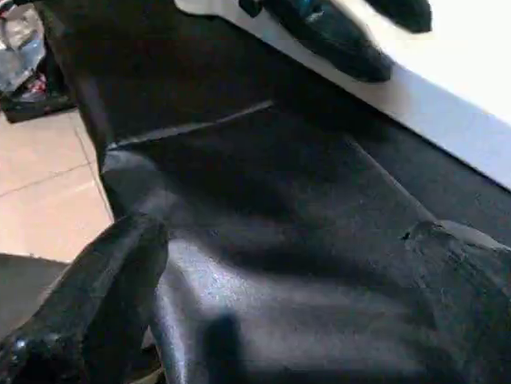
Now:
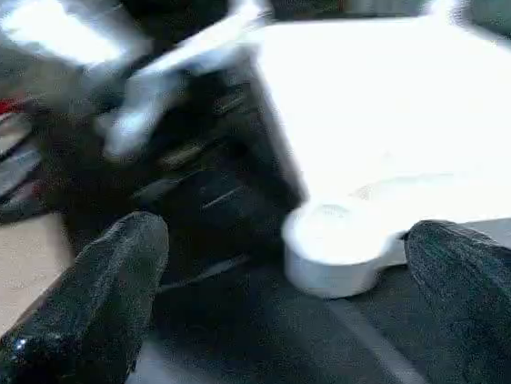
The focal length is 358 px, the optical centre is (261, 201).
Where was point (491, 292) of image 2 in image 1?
on the gripper
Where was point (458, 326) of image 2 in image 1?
on the gripper
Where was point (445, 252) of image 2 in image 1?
on the gripper
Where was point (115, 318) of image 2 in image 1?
on the gripper
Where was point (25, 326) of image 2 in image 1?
on the gripper
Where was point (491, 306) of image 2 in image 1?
on the gripper
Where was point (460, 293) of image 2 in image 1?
on the gripper
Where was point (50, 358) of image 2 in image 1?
on the gripper
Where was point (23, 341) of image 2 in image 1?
on the gripper
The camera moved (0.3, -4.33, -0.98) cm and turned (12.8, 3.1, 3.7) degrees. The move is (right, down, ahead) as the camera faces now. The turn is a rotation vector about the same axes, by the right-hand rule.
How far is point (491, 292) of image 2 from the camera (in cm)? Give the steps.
Match in image 1: it moves with the camera, so can't triangulate
Depth by eye ~ 6.5 cm
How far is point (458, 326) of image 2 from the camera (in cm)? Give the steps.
Match in image 1: it moves with the camera, so can't triangulate
Depth by eye ~ 7.4 cm
